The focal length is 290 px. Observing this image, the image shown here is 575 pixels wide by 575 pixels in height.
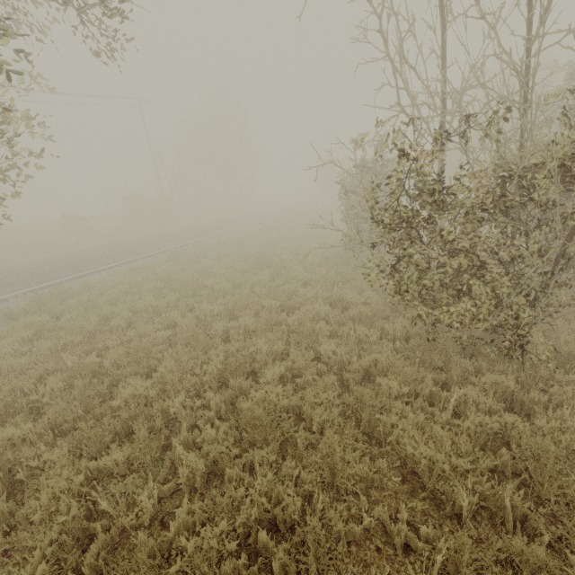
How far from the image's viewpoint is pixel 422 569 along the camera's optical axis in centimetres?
272

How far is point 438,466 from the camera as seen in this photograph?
3.15 metres

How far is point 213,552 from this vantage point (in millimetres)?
2721

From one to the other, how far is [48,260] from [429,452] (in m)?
20.2

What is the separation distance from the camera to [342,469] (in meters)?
3.39

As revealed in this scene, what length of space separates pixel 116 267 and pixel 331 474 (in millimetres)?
13602

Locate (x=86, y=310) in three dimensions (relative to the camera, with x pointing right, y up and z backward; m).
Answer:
(-6.50, -0.74, -9.30)

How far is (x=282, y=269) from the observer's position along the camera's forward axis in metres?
11.6

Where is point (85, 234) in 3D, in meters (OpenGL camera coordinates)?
(-17.74, 4.62, -25.28)

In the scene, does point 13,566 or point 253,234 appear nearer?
point 13,566

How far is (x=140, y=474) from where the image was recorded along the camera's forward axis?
3875 millimetres

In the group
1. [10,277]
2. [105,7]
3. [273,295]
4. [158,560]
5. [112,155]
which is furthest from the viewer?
[112,155]

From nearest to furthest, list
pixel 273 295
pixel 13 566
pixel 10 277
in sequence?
pixel 13 566 < pixel 273 295 < pixel 10 277

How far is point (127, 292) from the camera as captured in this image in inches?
404

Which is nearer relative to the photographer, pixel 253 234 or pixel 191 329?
pixel 191 329

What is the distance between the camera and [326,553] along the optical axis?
2666 mm

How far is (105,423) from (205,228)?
2087cm

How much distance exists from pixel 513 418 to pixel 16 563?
6001 mm

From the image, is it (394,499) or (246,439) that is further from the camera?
(246,439)

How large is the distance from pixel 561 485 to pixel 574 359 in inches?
104

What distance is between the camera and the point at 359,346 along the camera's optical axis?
5746 mm
